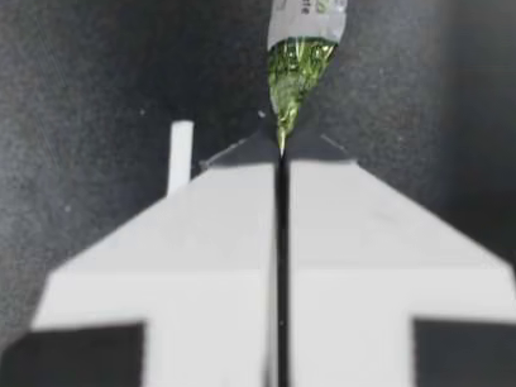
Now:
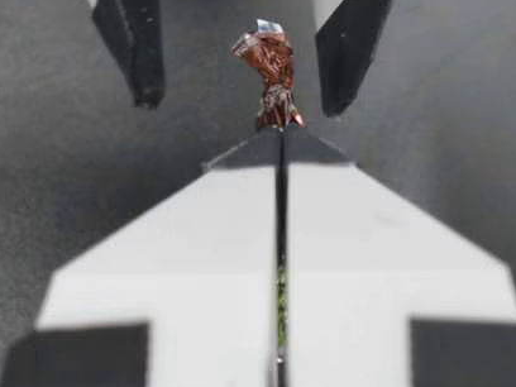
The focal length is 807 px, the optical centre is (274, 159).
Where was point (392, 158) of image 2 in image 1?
out of view
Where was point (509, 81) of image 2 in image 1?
out of view
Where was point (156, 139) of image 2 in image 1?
out of view
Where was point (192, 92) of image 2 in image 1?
out of view
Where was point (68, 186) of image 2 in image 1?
out of view
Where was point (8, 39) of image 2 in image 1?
out of view
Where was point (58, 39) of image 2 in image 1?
out of view
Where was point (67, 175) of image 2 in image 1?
out of view
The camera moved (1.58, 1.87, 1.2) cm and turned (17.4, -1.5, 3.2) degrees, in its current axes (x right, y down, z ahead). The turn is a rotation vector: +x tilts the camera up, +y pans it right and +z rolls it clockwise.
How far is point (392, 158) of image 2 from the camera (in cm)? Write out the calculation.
In image 1: out of view, so can't triangulate
Depth: about 39.5 cm
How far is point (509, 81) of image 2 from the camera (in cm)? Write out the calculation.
In image 1: out of view, so can't triangulate
Depth: about 42.9 cm
